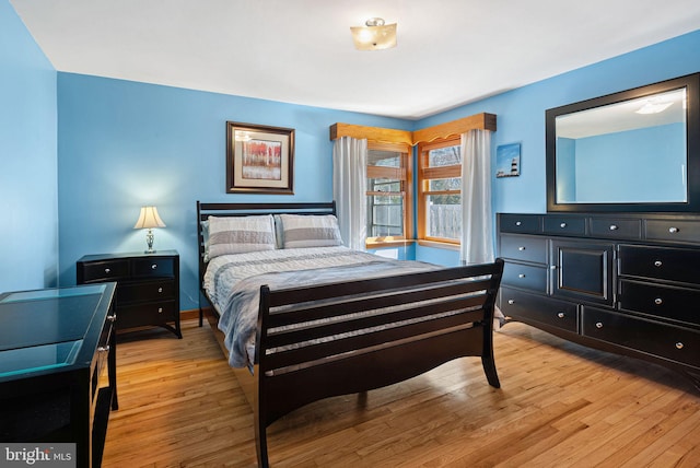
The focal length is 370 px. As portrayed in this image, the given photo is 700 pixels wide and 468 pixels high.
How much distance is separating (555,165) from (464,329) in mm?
2177

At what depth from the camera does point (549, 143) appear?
3580 millimetres

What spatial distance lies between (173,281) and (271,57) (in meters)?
2.22

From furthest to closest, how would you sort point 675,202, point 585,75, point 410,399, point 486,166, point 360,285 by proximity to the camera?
point 486,166 > point 585,75 > point 675,202 > point 410,399 > point 360,285

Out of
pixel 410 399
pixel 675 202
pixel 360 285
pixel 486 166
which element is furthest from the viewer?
pixel 486 166

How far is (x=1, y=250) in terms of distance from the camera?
7.26 feet

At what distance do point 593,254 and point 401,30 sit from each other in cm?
222

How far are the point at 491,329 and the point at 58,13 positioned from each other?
3558mm

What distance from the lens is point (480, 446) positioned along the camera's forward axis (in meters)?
1.84

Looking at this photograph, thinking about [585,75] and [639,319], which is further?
[585,75]

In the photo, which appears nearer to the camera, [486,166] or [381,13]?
[381,13]

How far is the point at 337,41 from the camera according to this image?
2822 mm

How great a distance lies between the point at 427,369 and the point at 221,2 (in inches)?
102

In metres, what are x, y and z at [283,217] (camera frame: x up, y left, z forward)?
(0.19, 0.74, 4.12)

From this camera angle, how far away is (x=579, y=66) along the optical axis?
11.0ft

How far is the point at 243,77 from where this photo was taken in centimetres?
358

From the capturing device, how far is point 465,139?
14.4 feet

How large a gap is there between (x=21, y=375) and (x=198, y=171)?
3.36 m

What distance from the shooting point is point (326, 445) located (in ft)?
6.12

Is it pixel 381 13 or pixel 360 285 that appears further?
pixel 381 13

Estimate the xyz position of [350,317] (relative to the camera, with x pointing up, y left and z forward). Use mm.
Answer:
(-443, -3, 1950)

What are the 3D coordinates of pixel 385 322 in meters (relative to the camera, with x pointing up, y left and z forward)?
(-0.47, -0.19, 1.98)

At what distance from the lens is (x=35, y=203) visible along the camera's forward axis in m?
2.80
